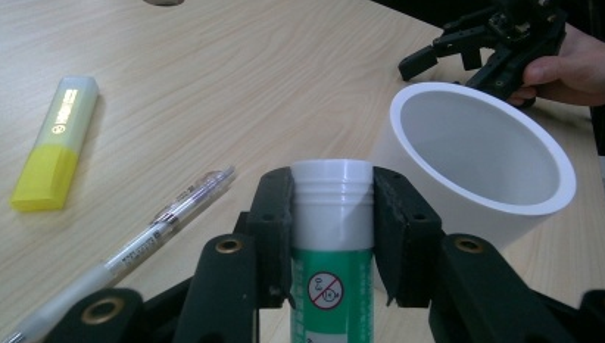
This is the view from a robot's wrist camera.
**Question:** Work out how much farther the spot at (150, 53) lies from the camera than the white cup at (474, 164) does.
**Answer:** 11.6 cm

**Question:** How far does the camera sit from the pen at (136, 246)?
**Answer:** 17.0 cm

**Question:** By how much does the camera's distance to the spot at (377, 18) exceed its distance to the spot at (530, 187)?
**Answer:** 31.4 cm

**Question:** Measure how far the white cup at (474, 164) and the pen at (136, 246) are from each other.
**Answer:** 19.7 cm

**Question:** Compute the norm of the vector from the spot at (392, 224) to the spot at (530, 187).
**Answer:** 11.5 cm

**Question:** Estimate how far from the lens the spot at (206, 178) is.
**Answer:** 20.8 cm

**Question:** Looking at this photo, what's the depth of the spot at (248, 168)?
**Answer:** 23.3 cm

